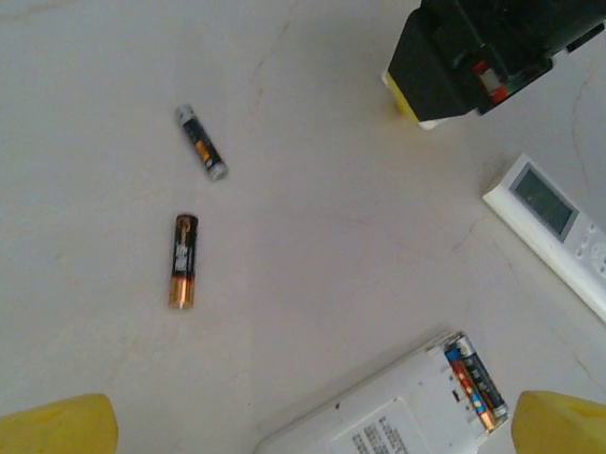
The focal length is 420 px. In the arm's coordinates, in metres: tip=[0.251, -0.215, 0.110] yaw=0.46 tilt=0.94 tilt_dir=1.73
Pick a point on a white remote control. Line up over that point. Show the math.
White remote control: at (562, 235)
Where the gripper would land: (229, 431)
Offset right in the image ≈ 0.204 m
Offset up in the image ≈ 0.119 m
Image right, in the arm's axes = (cos(yaw), sin(yaw)) = (cos(0.46), sin(0.46)) = (0.896, 0.444)
Image up, in the arm's axes = (-sin(yaw), cos(yaw)) = (-0.444, 0.896)
Move = offset right × image right + offset up × image up = 0.204 × (0.896, 0.444) + 0.119 × (-0.444, 0.896) = (0.130, 0.197) m
Target = tip + move = (0.251, -0.215) + (0.130, 0.197) = (0.381, -0.018) m
Distance to move = √(0.130² + 0.197²) = 0.236 m
Lined up before the move (within 0.02 m)? 0.236 ≥ 0.02, so no
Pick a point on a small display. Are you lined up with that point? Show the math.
Small display: at (532, 188)
Where the gripper would land: (229, 431)
Offset right in the image ≈ 0.186 m
Offset up in the image ≈ 0.150 m
Image right, in the arm's axes = (cos(yaw), sin(yaw)) = (cos(0.46), sin(0.46)) = (0.896, 0.444)
Image up, in the arm's axes = (-sin(yaw), cos(yaw)) = (-0.444, 0.896)
Move = offset right × image right + offset up × image up = 0.186 × (0.896, 0.444) + 0.150 × (-0.444, 0.896) = (0.100, 0.217) m
Target = tip + move = (0.251, -0.215) + (0.100, 0.217) = (0.351, 0.002) m
Distance to move = √(0.100² + 0.217²) = 0.239 m
Lined up (within 0.02 m)? 0.239 ≥ 0.02, so no
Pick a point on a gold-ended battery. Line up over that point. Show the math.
Gold-ended battery: at (183, 276)
Where the gripper would land: (229, 431)
Offset right in the image ≈ -0.027 m
Offset up in the image ≈ 0.061 m
Image right, in the arm's axes = (cos(yaw), sin(yaw)) = (cos(0.46), sin(0.46)) = (0.896, 0.444)
Image up, in the arm's axes = (-sin(yaw), cos(yaw)) = (-0.444, 0.896)
Move = offset right × image right + offset up × image up = -0.027 × (0.896, 0.444) + 0.061 × (-0.444, 0.896) = (-0.051, 0.043) m
Target = tip + move = (0.251, -0.215) + (-0.051, 0.043) = (0.200, -0.172) m
Distance to move = √((-0.051)² + 0.043²) = 0.067 m
Lined up before the move (within 0.02 m)? 0.067 ≥ 0.02, so no
